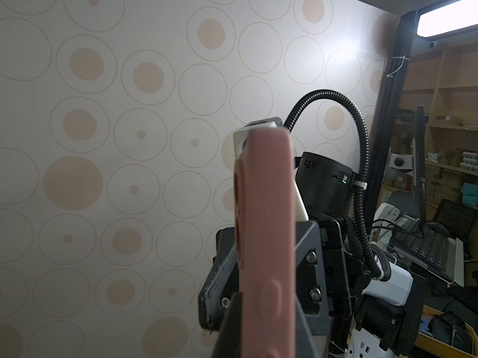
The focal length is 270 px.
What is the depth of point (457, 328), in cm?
116.3
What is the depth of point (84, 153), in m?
0.554
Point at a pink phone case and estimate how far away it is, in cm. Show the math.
Position in the image: (263, 165)
Edge pixels: (238, 262), (294, 260)
Size in the image = sqrt((294 - 238)^2 + (262 - 260)^2) = 56 px
Physical size: about 1.3 cm
Distance from the camera = focal length * physical size / size in the image = 270 * 1.3 / 56 = 6.3 cm
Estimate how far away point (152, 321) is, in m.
0.642
